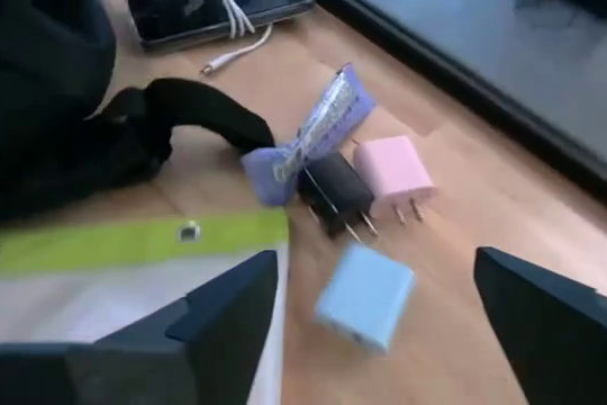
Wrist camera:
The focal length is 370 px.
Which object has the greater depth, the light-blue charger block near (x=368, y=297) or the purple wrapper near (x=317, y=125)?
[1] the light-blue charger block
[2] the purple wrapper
2
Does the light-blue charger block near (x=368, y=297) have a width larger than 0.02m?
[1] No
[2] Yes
2
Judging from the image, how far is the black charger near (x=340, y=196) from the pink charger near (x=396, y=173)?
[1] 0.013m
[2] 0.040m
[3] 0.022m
2
